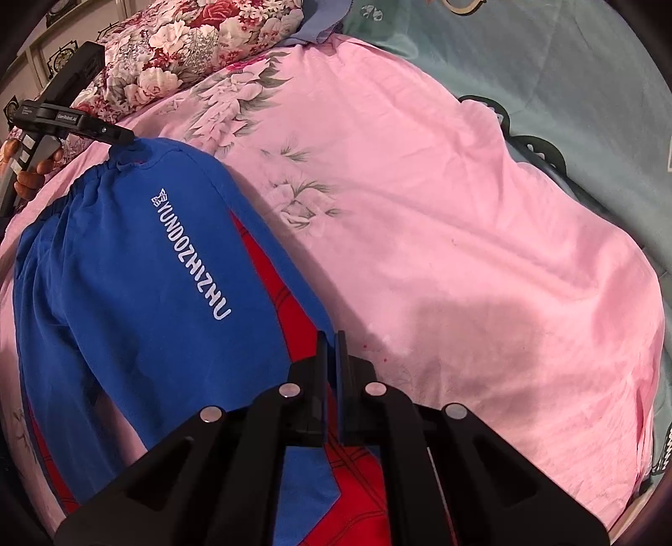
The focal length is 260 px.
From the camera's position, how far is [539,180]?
16.0 cm

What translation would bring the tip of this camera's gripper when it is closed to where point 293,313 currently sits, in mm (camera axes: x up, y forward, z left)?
(14, 16, 23)

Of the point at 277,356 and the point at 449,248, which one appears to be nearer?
the point at 277,356

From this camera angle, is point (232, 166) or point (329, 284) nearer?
point (329, 284)

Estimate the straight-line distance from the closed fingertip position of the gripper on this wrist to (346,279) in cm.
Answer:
5.0

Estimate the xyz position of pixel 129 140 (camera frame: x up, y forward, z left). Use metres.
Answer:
(0.148, 0.191, 0.227)

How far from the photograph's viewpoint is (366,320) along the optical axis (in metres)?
0.156

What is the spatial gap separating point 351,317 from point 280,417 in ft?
0.319

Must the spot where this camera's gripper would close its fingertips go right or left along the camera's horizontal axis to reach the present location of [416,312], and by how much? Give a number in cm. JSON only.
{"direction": "right", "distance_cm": 5.2}

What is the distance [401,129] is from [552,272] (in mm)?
184

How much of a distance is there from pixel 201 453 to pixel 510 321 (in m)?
0.187

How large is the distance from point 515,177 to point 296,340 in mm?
207

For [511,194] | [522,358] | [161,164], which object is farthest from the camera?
[161,164]

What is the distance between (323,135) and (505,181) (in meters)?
0.166

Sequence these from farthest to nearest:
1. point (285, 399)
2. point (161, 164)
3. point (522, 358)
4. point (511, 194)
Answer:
point (161, 164), point (511, 194), point (522, 358), point (285, 399)

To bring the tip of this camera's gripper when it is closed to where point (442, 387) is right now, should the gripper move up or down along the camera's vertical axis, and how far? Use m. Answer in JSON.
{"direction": "down", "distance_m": 0.034}

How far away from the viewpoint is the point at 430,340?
0.492ft

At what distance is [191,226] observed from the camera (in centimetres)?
17.0

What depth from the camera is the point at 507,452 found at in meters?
0.044

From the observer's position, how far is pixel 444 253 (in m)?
0.165

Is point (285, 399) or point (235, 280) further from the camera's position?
point (235, 280)

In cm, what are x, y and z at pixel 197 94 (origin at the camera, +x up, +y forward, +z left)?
(25.1, 26.0, 19.0)

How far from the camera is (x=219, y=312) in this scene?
5.93 inches

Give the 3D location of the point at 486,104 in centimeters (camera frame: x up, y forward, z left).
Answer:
(18.9, 20.3, -17.2)

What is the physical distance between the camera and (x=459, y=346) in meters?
0.147

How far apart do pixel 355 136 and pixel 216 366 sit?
217mm

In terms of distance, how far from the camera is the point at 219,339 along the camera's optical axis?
0.146 metres
